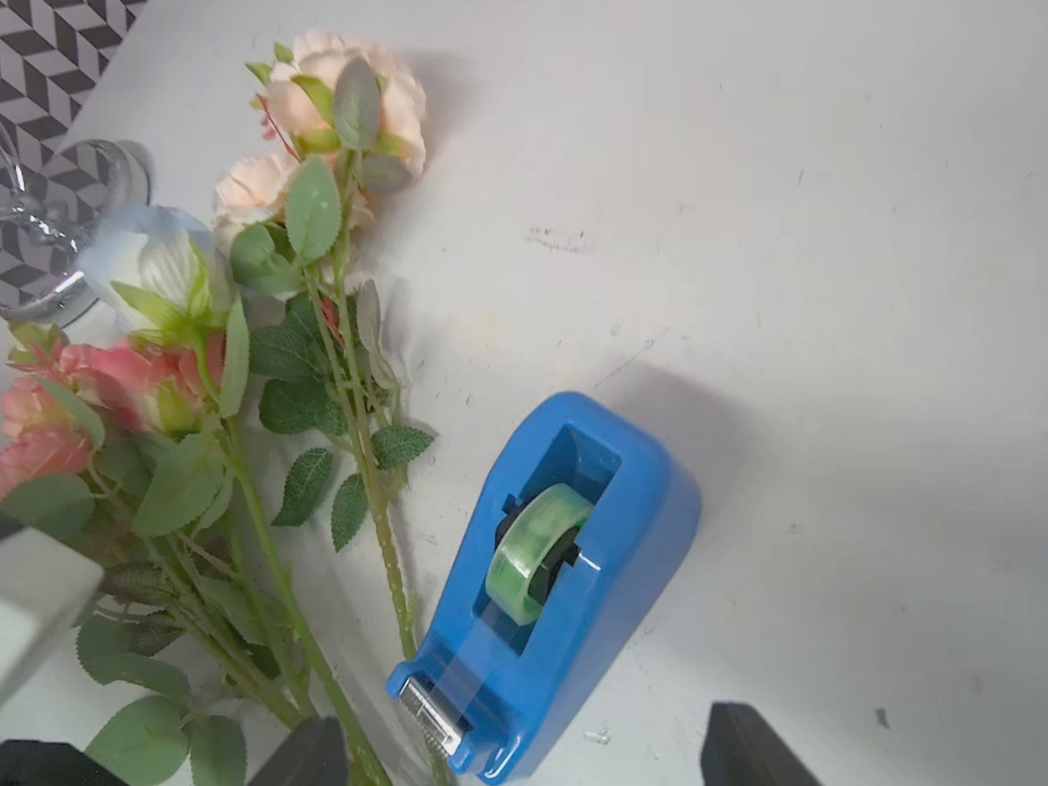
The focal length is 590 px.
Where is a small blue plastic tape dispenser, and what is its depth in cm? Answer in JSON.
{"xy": [587, 513], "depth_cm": 16.4}
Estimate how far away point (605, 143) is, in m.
0.265
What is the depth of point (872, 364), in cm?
19.0
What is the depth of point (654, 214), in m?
0.243
